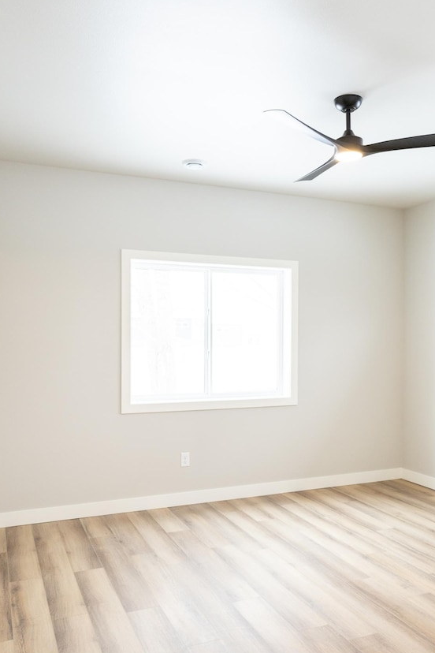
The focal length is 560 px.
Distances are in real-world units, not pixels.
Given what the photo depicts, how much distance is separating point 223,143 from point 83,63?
4.08ft

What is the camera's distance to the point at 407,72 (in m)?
2.56

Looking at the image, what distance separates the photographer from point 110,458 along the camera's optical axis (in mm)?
4262

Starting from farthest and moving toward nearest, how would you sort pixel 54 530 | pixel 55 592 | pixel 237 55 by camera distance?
pixel 54 530, pixel 55 592, pixel 237 55

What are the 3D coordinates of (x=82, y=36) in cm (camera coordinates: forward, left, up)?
(226, 55, 118)

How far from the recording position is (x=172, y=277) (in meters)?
4.64

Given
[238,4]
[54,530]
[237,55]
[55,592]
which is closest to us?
[238,4]

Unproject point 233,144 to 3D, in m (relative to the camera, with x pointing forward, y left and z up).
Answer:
(3.58, -0.10, 1.16)

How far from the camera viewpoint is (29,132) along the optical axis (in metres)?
3.36

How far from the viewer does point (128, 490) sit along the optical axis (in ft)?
14.2

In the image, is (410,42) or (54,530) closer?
(410,42)

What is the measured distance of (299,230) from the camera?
494cm

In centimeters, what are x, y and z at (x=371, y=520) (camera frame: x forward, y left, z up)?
(418, -112, -141)

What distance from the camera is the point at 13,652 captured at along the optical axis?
7.89 feet

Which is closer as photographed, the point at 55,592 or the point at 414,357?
the point at 55,592

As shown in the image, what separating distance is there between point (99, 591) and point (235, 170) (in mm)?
2901

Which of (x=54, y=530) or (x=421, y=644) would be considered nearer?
(x=421, y=644)

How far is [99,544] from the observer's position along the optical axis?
3.61 m

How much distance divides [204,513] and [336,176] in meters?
2.72

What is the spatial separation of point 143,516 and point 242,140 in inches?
108

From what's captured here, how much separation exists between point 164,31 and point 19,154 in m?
1.95

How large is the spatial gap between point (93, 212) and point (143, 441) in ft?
5.84

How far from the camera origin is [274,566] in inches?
130
